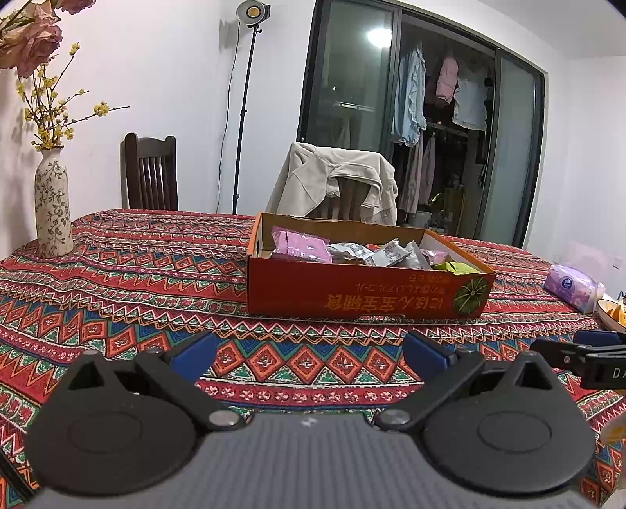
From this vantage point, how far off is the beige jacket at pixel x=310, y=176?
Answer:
Around 124.4 cm
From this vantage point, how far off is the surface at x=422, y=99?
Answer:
Around 235.6 cm
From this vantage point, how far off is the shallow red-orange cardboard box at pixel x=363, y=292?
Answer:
Around 32.1 cm
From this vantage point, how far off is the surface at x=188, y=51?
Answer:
Around 102.5 cm
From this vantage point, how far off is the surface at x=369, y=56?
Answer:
Around 179.7 cm
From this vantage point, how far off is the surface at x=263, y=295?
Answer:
Around 31.2 cm
